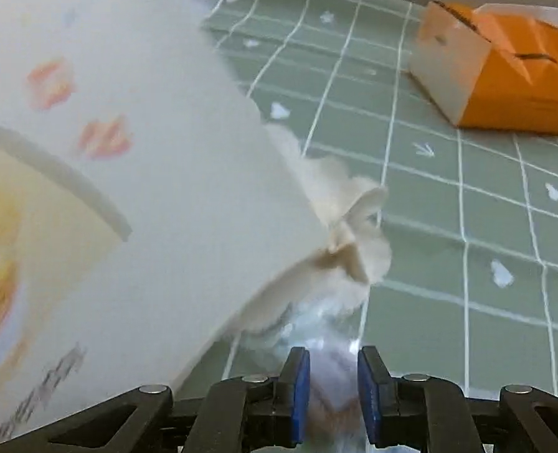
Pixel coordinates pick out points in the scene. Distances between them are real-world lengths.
How far do you reckon the spot at (553, 434) is from the spot at (319, 207)?
=> around 170 mm
How far do you reckon the spot at (223, 309) is from the spot at (167, 420)?
=> around 78 mm
How far do you reckon the spot at (226, 142) is from the spot at (300, 247)?
=> around 60 mm
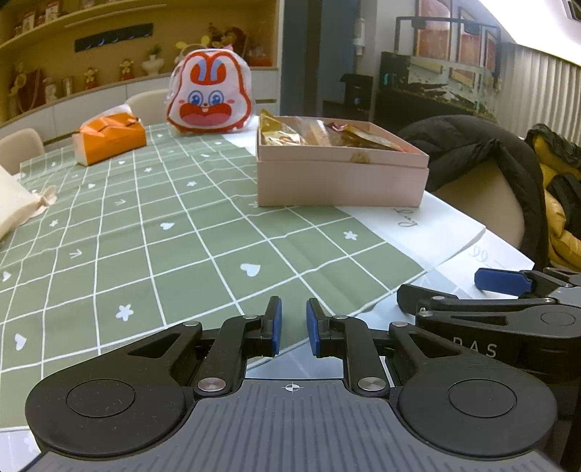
How far do you reckon the spot at (486, 333) is from the spot at (402, 350)?
=> around 48 mm
How far do you reckon the spot at (85, 117) is from the spot at (389, 249)?
=> around 1503 mm
How far do you reckon the spot at (293, 160) is from the spot at (73, 208)?
=> around 311 mm
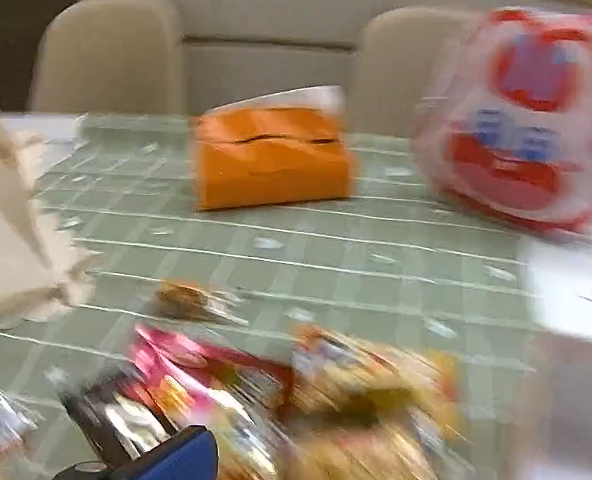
How far do you reckon the spot at (39, 293) is from the spot at (573, 427)?
=> around 392 mm
How far do you reckon the spot at (455, 52) is from the spot at (492, 445)?
=> around 388 mm
How far do you reckon the spot at (445, 270) is from the spot at (271, 27)?
=> around 1062 mm
